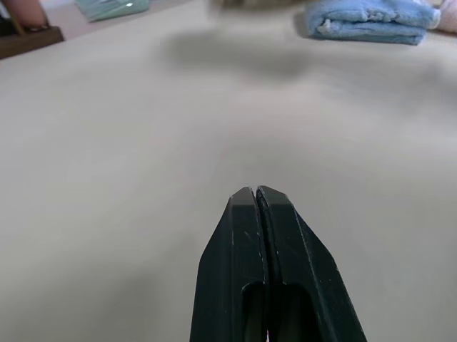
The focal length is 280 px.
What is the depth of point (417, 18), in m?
0.356
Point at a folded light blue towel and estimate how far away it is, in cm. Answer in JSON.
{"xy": [368, 18], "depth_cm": 37.1}
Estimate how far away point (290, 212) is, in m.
0.075
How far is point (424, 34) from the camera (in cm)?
36.9
